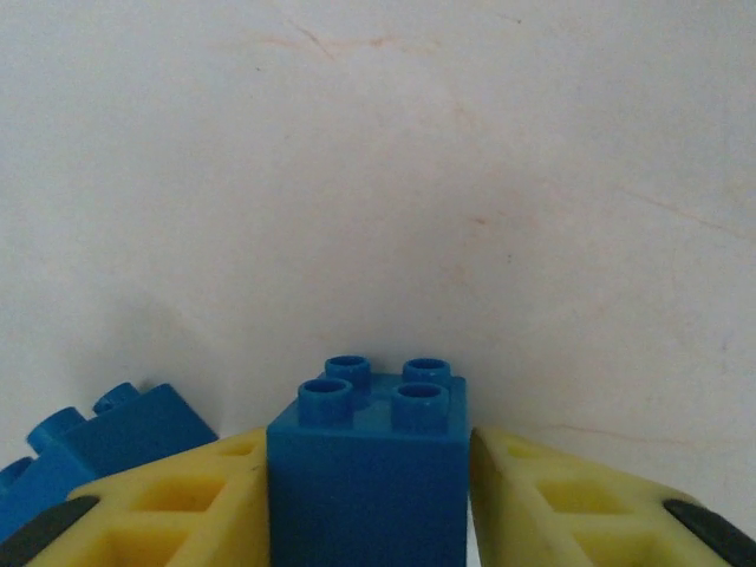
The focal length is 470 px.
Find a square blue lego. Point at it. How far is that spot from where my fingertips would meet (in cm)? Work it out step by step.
Where the fingertips would meet: at (382, 449), depth: about 9.4 cm
Square blue lego: at (366, 467), depth: about 7.1 cm
Forward = object depth - fingertip depth = 7.1 - 9.4 = -2.3 cm
Right of the fingertips: about -0.3 cm
Down from the fingertips: about -0.5 cm
Total distance = sqrt(forward^2 + right^2 + down^2) = sqrt((-2.3)^2 + (-0.3)^2 + (-0.5)^2) = 2.4 cm
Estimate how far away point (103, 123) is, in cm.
10.8
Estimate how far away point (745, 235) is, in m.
0.09
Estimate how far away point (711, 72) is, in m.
0.09
